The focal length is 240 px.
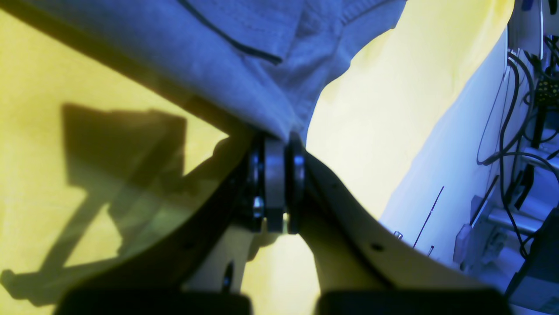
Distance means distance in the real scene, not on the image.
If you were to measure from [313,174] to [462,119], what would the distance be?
36.8 cm

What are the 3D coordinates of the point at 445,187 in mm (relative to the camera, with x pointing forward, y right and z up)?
(394, 272, -50)

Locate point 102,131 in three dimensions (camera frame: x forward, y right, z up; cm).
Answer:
(8.7, -6.5, 1.0)

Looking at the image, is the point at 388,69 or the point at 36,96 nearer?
the point at 36,96

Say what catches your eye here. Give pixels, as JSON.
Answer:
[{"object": "T-shirt", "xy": [218, 35]}]

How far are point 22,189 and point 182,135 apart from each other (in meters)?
0.054

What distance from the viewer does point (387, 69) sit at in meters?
0.187

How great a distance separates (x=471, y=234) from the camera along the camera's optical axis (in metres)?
0.591

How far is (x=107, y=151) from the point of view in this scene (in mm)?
90

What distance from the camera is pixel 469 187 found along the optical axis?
495 millimetres

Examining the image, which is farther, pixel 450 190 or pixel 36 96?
pixel 450 190

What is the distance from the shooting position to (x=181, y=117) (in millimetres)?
100

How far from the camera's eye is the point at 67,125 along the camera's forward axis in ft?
0.263

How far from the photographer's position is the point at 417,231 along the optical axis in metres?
0.372

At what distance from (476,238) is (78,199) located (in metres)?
0.876

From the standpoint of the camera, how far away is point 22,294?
8.6 centimetres

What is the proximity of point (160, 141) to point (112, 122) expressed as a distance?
0.059 ft

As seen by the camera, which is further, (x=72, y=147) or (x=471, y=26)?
(x=471, y=26)
